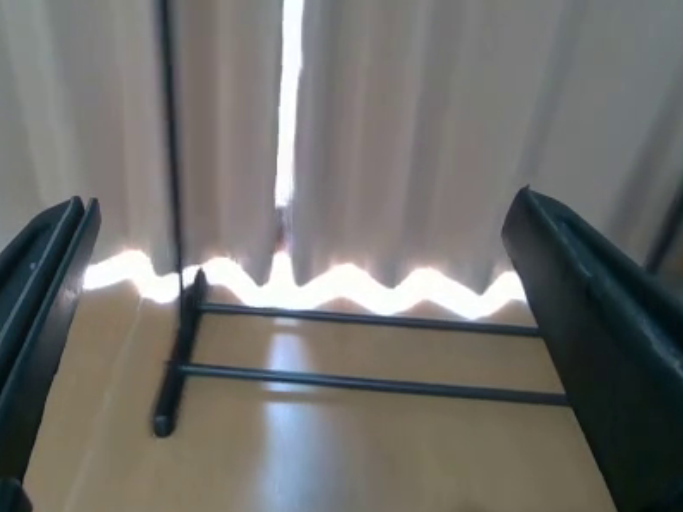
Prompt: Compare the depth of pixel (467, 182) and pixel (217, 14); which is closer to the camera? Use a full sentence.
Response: In this photo, of pixel (467, 182) and pixel (217, 14), the one closer to the camera is pixel (217, 14).

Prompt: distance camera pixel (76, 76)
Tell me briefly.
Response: The camera sees pixel (76, 76) at a depth of 923mm.

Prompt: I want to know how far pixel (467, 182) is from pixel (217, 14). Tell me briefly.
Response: The real-world distance between pixel (467, 182) and pixel (217, 14) is approximately 543mm.

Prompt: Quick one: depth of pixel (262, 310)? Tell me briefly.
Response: Pixel (262, 310) appears at a camera distance of 1143mm.

